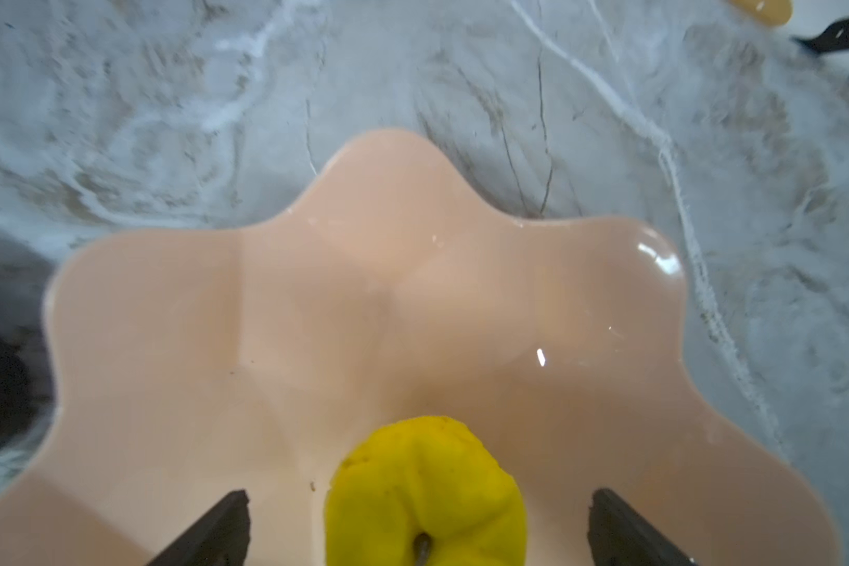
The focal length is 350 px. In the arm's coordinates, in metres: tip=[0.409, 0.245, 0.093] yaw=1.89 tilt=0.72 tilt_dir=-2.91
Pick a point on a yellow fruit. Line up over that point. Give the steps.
Yellow fruit: at (419, 479)
Going straight down, the gripper lands at: (417, 506)
Error right in the image ≈ 0.001 m
Error up in the image ≈ 0.006 m
Image right, in the arm's axes = (cos(yaw), sin(yaw)) = (cos(1.89), sin(1.89)) = (-0.314, 0.949)
Image up, in the arm's axes = (-sin(yaw), cos(yaw)) = (-0.949, -0.314)
Move = error right × image right + error up × image up = 0.001 × (-0.314, 0.949) + 0.006 × (-0.949, -0.314) = (-0.006, -0.001) m
Target = tip + move = (0.409, 0.245) + (-0.006, -0.001) = (0.403, 0.244) m
Length of the move = √((-0.006)² + (-0.001)²) = 0.006 m
Already lined up (within 0.02 m)? 0.006 < 0.02, so yes
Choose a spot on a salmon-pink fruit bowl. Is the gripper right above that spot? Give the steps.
Salmon-pink fruit bowl: at (239, 347)
Going straight down, the gripper lands at: (417, 506)
Error right in the image ≈ -0.063 m
Error up in the image ≈ 0.044 m
Image right, in the arm's axes = (cos(yaw), sin(yaw)) = (cos(1.89), sin(1.89)) = (-0.314, 0.949)
Image up, in the arm's axes = (-sin(yaw), cos(yaw)) = (-0.949, -0.314)
Move = error right × image right + error up × image up = -0.063 × (-0.314, 0.949) + 0.044 × (-0.949, -0.314) = (-0.022, -0.074) m
Target = tip + move = (0.409, 0.245) + (-0.022, -0.074) = (0.387, 0.171) m
Length of the move = √((-0.022)² + (-0.074)²) = 0.077 m
Lined up (within 0.02 m)? 0.077 ≥ 0.02, so no
